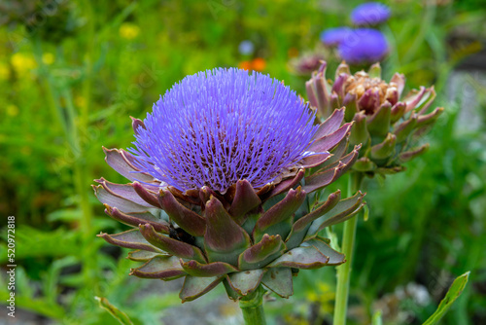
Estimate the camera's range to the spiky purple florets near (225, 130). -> 345 millimetres
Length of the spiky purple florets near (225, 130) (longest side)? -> 85 millimetres
